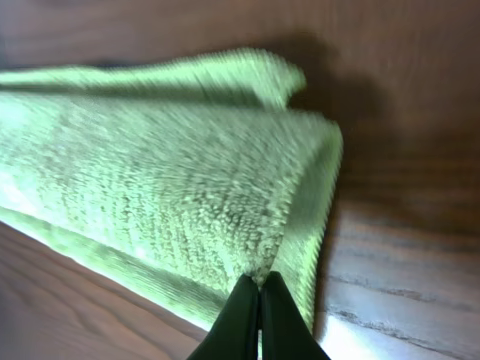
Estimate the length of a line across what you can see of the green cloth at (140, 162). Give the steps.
Actual span ≈ 12.1 cm
Edges: (140, 67), (142, 295)
Apparent span = sqrt((142 - 140)^2 + (295 - 67)^2) = 228 px
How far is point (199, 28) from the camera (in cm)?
15.4
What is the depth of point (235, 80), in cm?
13.9
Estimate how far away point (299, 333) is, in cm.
6.0
